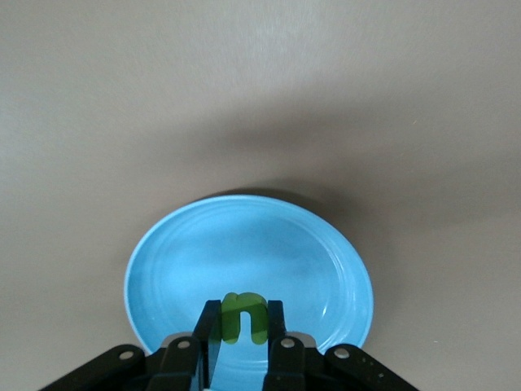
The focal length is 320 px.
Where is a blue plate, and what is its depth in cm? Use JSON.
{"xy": [220, 246], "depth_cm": 25.3}
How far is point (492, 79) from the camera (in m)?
0.20
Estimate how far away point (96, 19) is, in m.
0.21
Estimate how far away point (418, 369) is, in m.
0.29
